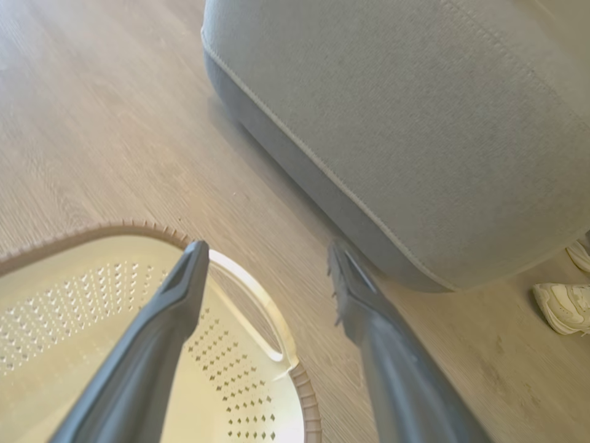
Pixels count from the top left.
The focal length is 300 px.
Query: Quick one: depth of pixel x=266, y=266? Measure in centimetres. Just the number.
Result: 43.3
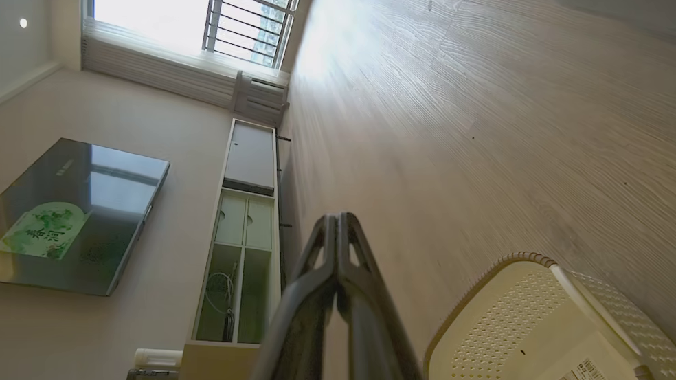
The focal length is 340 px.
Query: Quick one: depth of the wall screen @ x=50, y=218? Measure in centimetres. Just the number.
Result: 177.7
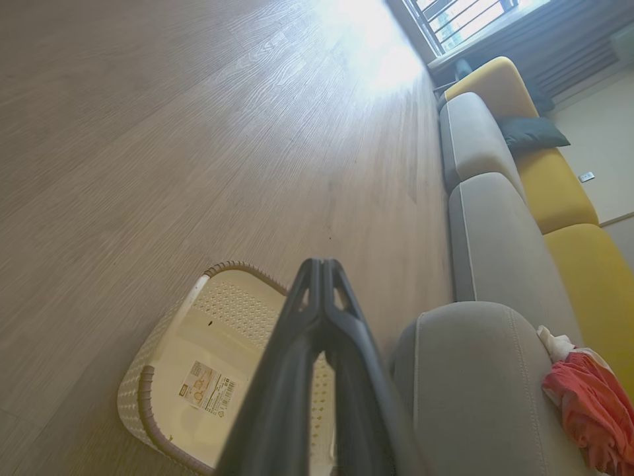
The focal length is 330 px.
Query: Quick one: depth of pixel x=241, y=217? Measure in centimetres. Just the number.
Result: 67.9
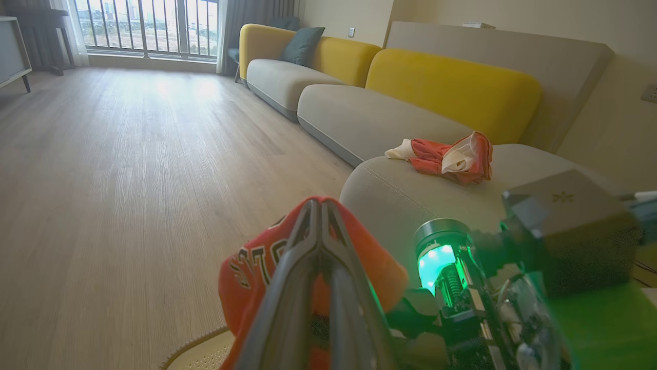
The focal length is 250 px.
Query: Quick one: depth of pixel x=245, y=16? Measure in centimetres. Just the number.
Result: 327.5
